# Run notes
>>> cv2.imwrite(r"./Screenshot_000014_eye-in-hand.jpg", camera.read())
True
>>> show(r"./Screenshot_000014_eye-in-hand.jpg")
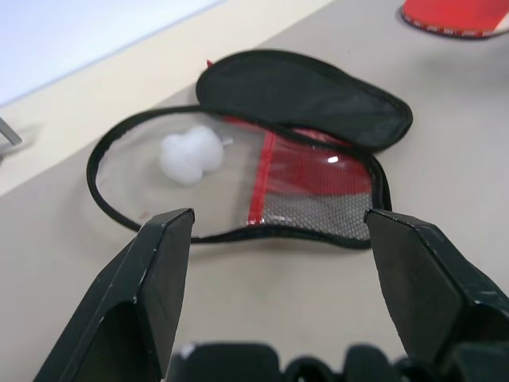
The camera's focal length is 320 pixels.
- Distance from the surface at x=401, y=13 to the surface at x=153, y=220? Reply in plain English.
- About 54.4 centimeters.
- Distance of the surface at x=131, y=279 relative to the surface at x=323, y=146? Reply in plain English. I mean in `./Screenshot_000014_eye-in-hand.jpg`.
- Looks like 26.6 centimeters.
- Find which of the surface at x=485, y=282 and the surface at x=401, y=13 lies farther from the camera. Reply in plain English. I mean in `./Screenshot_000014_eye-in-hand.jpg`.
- The surface at x=401, y=13, it's more distant.
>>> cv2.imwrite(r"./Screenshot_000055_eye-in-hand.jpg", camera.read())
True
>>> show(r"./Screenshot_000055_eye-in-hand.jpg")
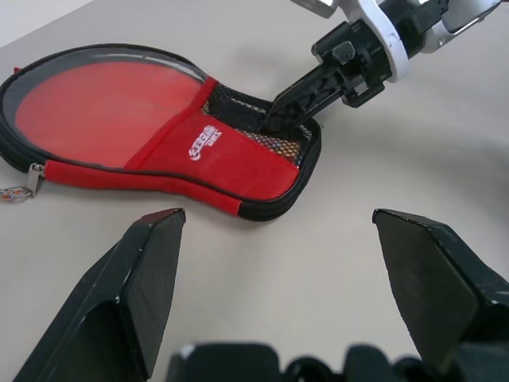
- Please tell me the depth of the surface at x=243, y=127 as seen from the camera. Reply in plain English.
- 26.8 centimeters.
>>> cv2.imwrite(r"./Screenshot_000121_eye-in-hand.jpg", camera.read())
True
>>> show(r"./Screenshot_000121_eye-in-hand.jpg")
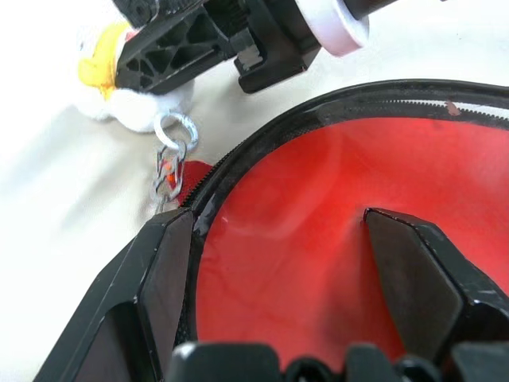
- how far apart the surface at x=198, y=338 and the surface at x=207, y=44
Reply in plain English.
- It's about 9.6 centimeters.
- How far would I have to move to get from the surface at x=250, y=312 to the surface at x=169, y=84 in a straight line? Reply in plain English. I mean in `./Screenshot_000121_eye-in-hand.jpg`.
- Approximately 9.6 centimeters.
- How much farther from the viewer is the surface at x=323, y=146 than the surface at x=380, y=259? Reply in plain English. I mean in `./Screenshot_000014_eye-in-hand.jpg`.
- Looks like 21.1 centimeters.
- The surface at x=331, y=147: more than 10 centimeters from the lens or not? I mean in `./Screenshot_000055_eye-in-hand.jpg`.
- yes
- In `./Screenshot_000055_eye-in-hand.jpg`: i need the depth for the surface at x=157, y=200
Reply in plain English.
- The depth is 22.3 centimeters.
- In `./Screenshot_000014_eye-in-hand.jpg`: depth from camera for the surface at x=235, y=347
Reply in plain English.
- That's 5.6 centimeters.
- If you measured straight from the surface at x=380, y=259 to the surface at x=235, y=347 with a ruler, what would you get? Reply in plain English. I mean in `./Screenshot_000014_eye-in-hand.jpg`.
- 5.6 centimeters
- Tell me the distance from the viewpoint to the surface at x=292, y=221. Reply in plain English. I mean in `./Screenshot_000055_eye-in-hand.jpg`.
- Depth: 22.2 centimeters.
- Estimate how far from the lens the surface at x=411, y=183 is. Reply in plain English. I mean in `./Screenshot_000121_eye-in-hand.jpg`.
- I'd estimate 11.0 centimeters.
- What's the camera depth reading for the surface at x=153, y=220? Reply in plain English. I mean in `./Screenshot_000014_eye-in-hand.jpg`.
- It's roughly 8.3 centimeters from the lens.
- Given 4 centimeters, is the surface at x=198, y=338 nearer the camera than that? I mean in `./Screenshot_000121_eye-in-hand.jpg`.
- no
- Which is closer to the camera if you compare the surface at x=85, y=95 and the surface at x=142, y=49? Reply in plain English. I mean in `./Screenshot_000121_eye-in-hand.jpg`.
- The nearer one is the surface at x=142, y=49.
